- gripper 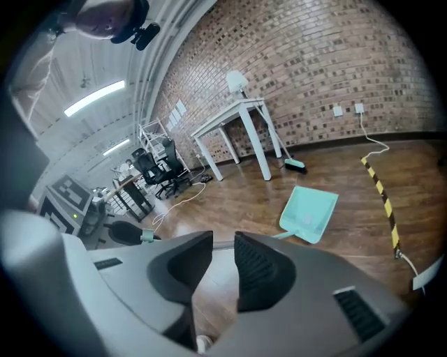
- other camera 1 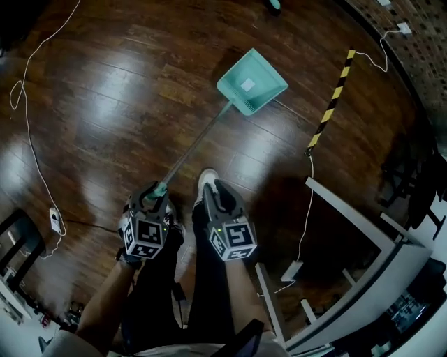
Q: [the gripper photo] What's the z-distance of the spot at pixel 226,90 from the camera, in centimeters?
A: 115.4 cm
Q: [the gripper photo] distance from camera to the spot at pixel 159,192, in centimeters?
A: 234.2 cm
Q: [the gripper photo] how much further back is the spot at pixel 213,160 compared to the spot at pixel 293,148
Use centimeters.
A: 104.3 cm
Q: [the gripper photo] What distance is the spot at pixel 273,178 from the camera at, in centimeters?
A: 93.7 cm
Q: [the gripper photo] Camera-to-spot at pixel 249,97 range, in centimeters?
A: 107.5 cm
